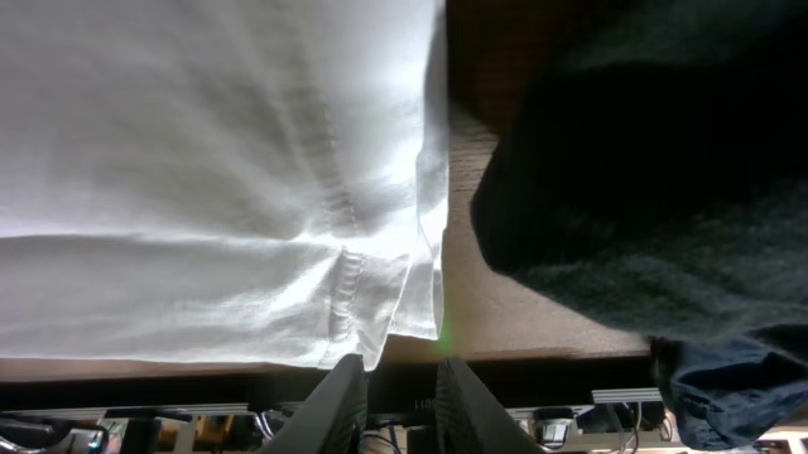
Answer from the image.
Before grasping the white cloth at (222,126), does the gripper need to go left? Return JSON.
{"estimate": true}

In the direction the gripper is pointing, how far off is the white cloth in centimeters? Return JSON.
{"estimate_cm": 1.3}

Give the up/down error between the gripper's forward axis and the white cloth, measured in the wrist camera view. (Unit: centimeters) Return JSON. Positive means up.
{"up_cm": 5.5}

